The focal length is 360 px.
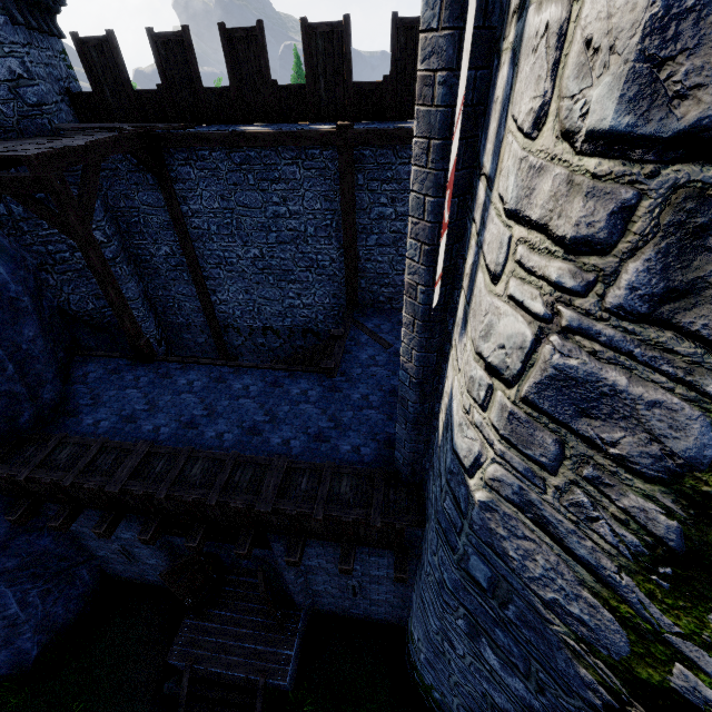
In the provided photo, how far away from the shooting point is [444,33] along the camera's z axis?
277 cm

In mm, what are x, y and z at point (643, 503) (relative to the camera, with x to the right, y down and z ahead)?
(1586, 813, 1964)

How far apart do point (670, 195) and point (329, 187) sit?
9217 millimetres

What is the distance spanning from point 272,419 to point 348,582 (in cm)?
412

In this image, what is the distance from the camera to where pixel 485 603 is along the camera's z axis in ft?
13.0

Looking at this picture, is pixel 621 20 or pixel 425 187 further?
pixel 425 187

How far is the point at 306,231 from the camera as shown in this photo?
34.0ft

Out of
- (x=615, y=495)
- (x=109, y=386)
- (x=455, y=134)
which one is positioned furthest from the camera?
(x=109, y=386)

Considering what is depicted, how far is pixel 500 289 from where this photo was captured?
235 centimetres

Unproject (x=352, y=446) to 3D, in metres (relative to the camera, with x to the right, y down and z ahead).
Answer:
(-0.08, 1.89, 7.41)

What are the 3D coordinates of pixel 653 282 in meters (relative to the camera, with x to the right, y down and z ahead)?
(1.27, -0.32, 1.52)

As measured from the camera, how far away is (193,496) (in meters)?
6.61

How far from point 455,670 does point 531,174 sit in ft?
23.4

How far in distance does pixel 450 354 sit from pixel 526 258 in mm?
2365

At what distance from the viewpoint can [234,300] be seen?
12.3 meters

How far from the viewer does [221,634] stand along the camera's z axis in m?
9.05

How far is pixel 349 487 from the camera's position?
668 cm

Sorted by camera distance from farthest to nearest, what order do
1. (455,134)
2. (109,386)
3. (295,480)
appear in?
(109,386), (295,480), (455,134)

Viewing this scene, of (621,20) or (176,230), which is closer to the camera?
(621,20)

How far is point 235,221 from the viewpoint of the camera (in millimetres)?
10500

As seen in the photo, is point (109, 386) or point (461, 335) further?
point (109, 386)

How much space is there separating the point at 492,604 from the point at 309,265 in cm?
950

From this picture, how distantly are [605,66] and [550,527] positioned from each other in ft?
9.02
